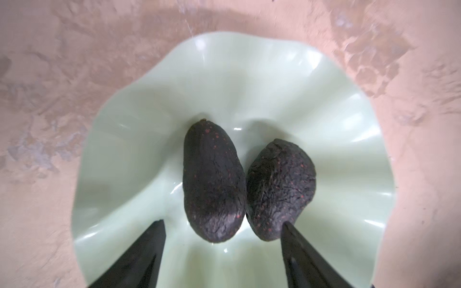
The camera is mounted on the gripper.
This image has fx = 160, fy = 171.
1. Which direction on screen, down or up, brings the pale green fruit bowl at pixel x=266, y=87 to the dark bumpy avocado at pixel x=281, y=177? Format: JSON
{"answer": "down"}
2. Are my jaws positioned on the left of the pale green fruit bowl at pixel x=266, y=87? Format: JSON
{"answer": true}
3. Is the gripper to the right of the dark bumpy avocado at pixel x=281, y=177? Format: JSON
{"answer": false}
